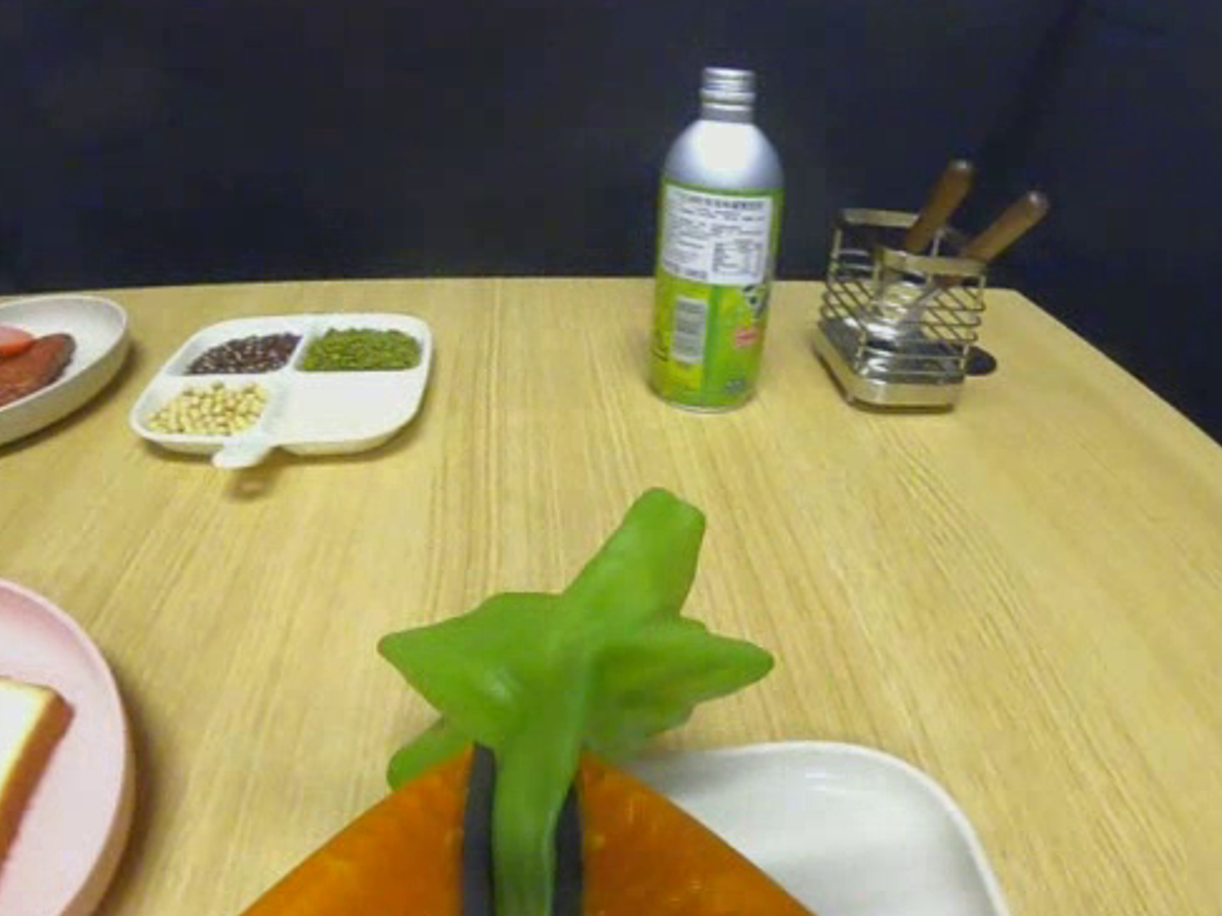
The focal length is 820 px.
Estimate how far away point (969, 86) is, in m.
0.612
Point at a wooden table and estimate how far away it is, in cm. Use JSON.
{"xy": [1160, 616], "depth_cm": 27.7}
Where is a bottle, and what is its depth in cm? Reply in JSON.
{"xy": [718, 239], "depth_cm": 40.1}
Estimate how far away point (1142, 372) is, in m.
0.739
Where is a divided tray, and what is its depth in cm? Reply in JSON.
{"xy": [352, 417], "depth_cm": 42.8}
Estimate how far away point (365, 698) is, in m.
0.258
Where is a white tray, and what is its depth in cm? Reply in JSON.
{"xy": [881, 852], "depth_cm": 18.0}
